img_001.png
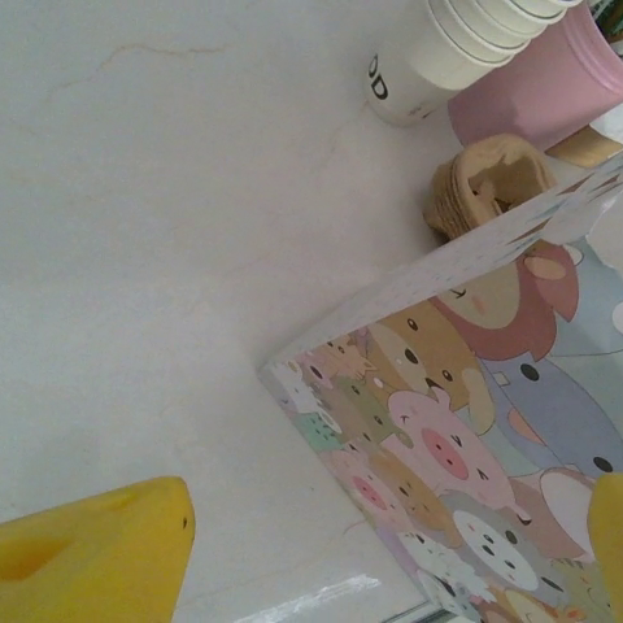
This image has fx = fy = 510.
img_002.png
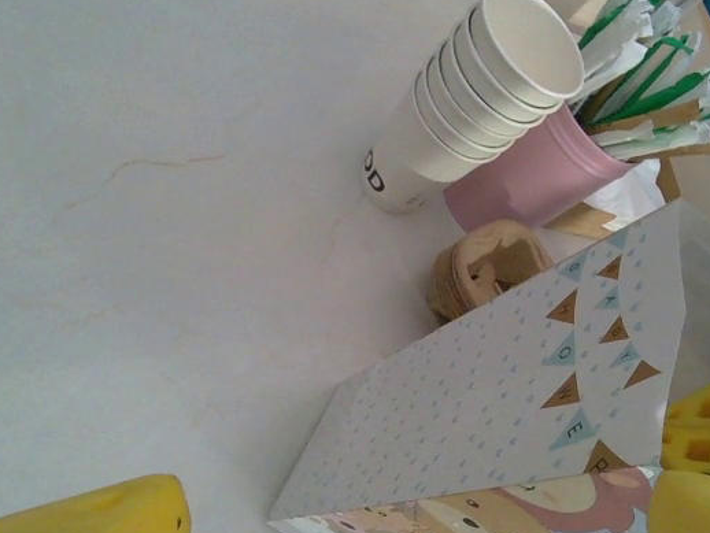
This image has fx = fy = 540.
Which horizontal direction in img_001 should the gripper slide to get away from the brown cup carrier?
left

